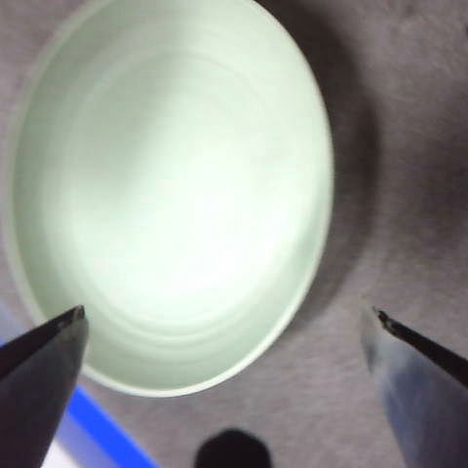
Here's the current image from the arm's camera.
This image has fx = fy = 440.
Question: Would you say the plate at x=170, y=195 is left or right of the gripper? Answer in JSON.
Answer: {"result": "left"}

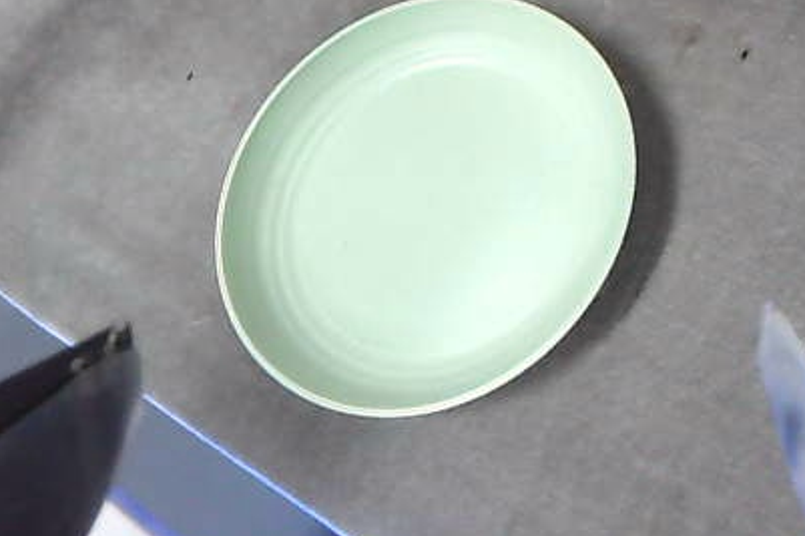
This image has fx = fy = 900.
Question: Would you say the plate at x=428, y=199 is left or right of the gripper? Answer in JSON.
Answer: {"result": "left"}

